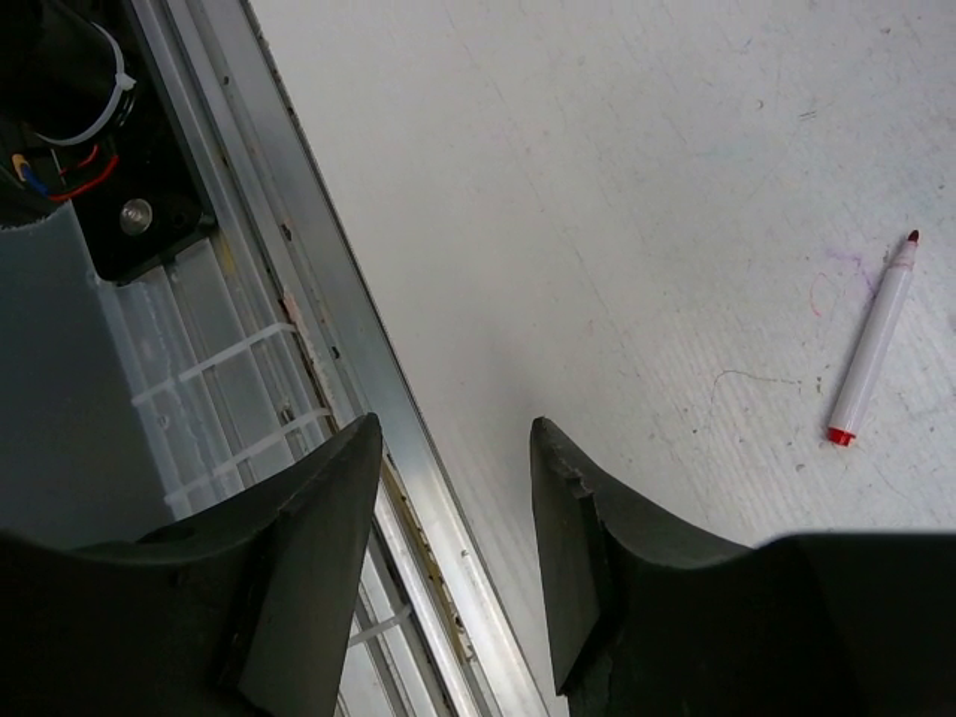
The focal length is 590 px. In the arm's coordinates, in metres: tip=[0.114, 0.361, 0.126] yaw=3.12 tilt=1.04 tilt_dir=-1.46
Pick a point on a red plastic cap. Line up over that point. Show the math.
Red plastic cap: pixel (834, 433)
Spot straight below the gripper: (519, 440)
Error right in the image: about 0.123 m
Error up in the image: about 0.003 m
Image right, in the arm's axes = (cos(yaw), sin(yaw)) = (cos(3.12), sin(3.12)) = (-1.000, 0.022)
Image up, in the arm's axes = (-sin(yaw), cos(yaw)) = (-0.022, -1.000)
Move = error right * image right + error up * image up = 0.123 * (-1.000, 0.022) + 0.003 * (-0.022, -1.000) = (-0.123, 0.000) m
Target = tip + move = (0.114, 0.361) + (-0.123, 0.000) = (-0.009, 0.361) m
Distance to move = sqrt((-0.123)^2 + 0.000^2) = 0.123 m
Lined up before moving (within 0.02 m)? 0.123 >= 0.02, so no
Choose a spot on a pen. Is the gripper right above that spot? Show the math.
Pen: pixel (882, 321)
Spot straight below the gripper: (519, 440)
Error right in the image: about 0.144 m
Error up in the image: about 0.047 m
Image right, in the arm's axes = (cos(yaw), sin(yaw)) = (cos(3.12), sin(3.12)) = (-1.000, 0.022)
Image up, in the arm's axes = (-sin(yaw), cos(yaw)) = (-0.022, -1.000)
Move = error right * image right + error up * image up = 0.144 * (-1.000, 0.022) + 0.047 * (-0.022, -1.000) = (-0.145, -0.044) m
Target = tip + move = (0.114, 0.361) + (-0.145, -0.044) = (-0.031, 0.317) m
Distance to move = sqrt((-0.145)^2 + (-0.044)^2) = 0.152 m
Lined up (within 0.02 m)? 0.152 >= 0.02, so no
